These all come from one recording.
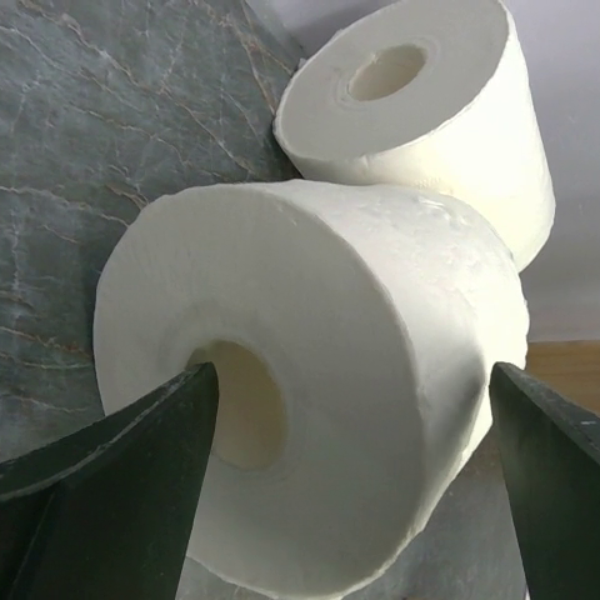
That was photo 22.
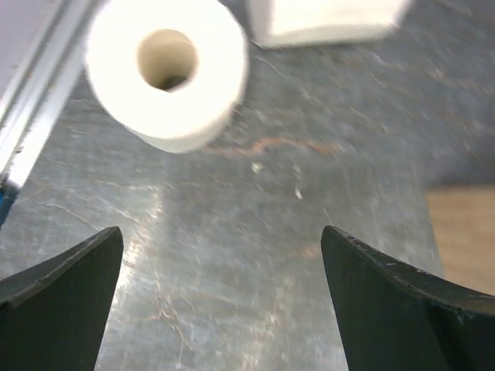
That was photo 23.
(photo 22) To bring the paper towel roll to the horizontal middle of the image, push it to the left.
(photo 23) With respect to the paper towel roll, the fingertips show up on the right side of the frame.
